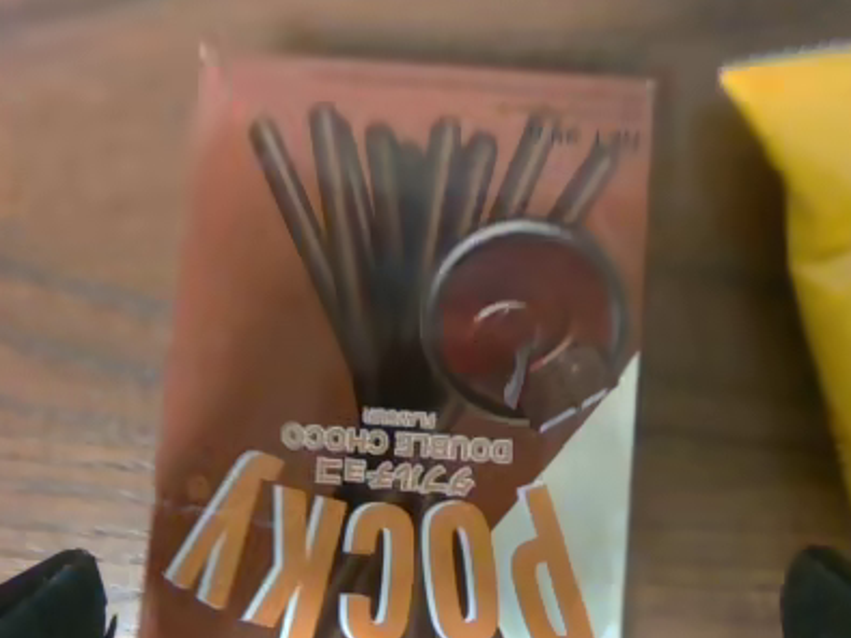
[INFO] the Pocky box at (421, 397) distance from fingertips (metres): 0.03
